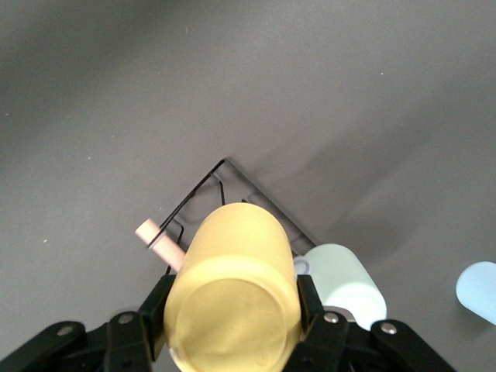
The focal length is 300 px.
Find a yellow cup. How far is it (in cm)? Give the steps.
Position in the image: (231, 313)
Opposite edges: (172, 287), (296, 287)
Span in pixels = 296 − 172 = 124 px
Actual span ≈ 5.5 cm
Depth = focal length × actual span ÷ span in pixels = 300 × 5.5 ÷ 124 = 13.3 cm
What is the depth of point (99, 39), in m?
0.364
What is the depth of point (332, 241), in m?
0.415
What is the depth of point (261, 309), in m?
0.127
